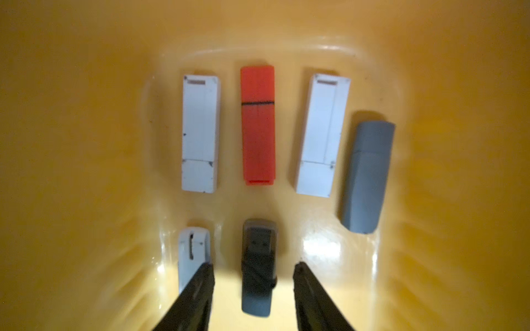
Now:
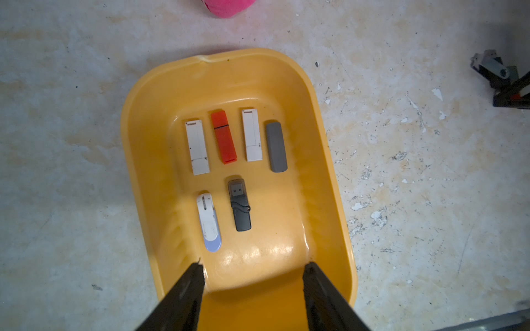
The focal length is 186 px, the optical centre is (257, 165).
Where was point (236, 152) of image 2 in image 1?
[277, 168]
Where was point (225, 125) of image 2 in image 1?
[267, 102]
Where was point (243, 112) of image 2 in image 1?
[317, 80]
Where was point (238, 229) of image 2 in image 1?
[245, 310]
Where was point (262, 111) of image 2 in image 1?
[360, 86]
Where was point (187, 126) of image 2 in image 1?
[187, 85]
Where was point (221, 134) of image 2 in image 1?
[254, 120]
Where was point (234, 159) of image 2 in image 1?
[269, 180]
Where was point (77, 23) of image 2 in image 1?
out of view
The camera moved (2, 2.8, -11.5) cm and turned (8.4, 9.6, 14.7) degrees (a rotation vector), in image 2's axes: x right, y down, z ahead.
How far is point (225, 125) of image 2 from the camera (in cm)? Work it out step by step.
Match in image 1: (267, 102)
Lens distortion: small
With the camera's turn undone = (267, 102) rotated by (-8.4, -9.6, -14.7) degrees = (224, 134)
Shift in y = 134 − 125 = 9 px, too small to triangulate
Depth by eye ≈ 20.8 cm
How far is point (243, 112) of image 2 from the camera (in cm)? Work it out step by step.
Match in image 1: (317, 80)
Lens distortion: small
With the camera's turn undone = (317, 80) rotated by (-8.4, -9.6, -14.7) degrees = (264, 105)
Shift in x = 264 − 243 = 21 px
Pixels from centre = 264 − 257 = 7 px
Depth = (focal length × move right − pixels from centre × move ahead) ÷ shift = (186 × 2 − 7 × (-11.5)) ÷ 21 = (372 − (-80.5)) ÷ 21 = 452.5 ÷ 21 = 21.5 cm
